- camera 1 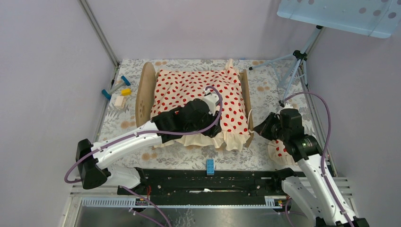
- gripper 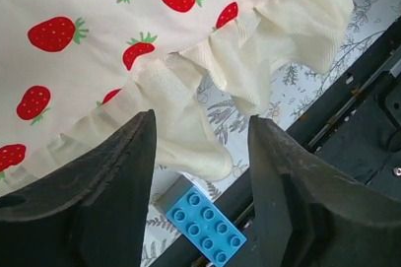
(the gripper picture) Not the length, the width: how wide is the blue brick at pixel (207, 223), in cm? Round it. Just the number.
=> 3
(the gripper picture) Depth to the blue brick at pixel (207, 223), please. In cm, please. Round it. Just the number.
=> 32
